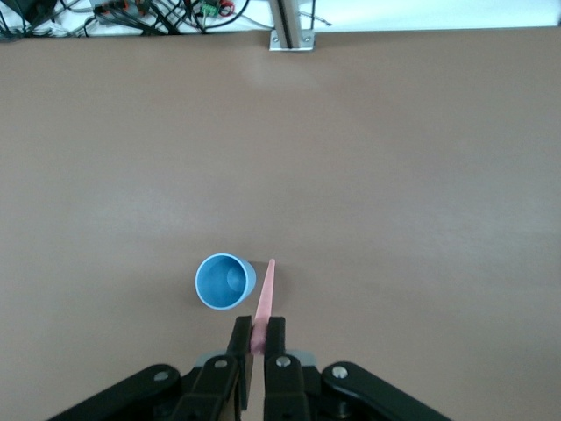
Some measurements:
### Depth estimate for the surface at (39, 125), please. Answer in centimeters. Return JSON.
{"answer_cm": 68.2}

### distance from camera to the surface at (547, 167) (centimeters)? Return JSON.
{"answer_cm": 52.4}

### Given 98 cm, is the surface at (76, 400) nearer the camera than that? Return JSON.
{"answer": true}

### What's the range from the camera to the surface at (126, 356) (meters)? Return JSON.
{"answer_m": 0.588}

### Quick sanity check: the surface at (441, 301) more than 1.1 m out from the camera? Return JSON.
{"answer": false}

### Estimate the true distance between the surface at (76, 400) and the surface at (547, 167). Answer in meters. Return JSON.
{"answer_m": 0.876}

